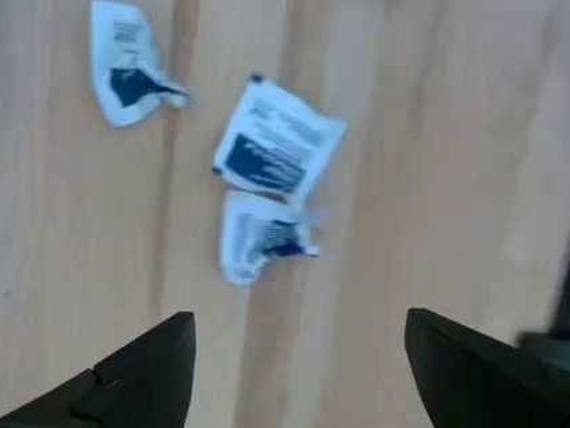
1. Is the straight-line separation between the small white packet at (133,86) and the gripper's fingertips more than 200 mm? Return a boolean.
False
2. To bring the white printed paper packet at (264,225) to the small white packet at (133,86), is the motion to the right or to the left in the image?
left
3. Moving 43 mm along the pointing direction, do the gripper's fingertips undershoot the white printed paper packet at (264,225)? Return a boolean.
True
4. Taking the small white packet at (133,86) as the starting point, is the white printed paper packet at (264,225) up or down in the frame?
down
